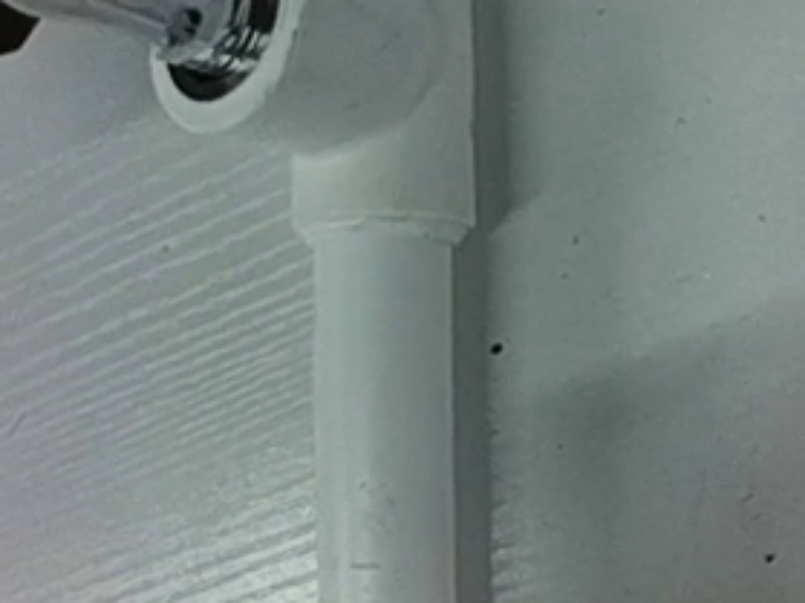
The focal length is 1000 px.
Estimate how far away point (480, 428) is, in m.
0.192
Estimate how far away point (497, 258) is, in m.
0.196
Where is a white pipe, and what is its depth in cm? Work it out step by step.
Position in the image: (379, 284)
Endpoints: (319, 469), (451, 467)
Apparent size = sqrt((451 - 319)**2 + (469 - 467)**2) = 132 px
Real size ~ 2.3 cm
Distance = focal length * real size / apparent size = 1000 * 2.3 / 132 = 17.4 cm
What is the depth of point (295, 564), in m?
0.192
